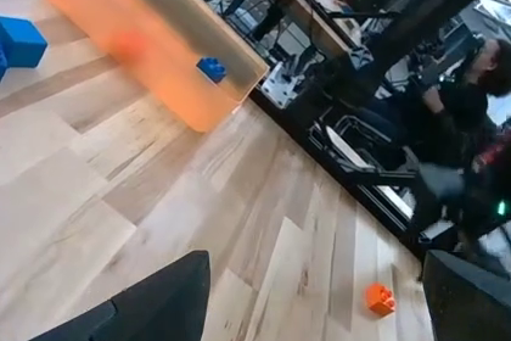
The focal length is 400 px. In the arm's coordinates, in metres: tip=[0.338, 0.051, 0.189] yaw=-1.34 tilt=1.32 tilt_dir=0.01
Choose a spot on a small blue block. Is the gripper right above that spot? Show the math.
Small blue block: at (23, 42)
Going straight down, the gripper lands: below the picture
Offset right in the picture ~ -0.163 m
Offset up in the picture ~ 0.261 m
Picture right, in the arm's axes = (cos(yaw), sin(yaw)) = (cos(-1.34), sin(-1.34)) = (0.229, -0.973)
Picture up, in the arm's axes = (-sin(yaw), cos(yaw)) = (0.973, 0.229)
Move = offset right * picture right + offset up * picture up = -0.163 * (0.229, -0.973) + 0.261 * (0.973, 0.229) = (0.217, 0.218) m
Goal = tip + move = (0.338, 0.051) + (0.217, 0.218) = (0.555, 0.269) m
Length of the move = sqrt(0.217**2 + 0.218**2) = 0.308 m
Lined up (within 0.02 m)? 0.308 >= 0.02, so no
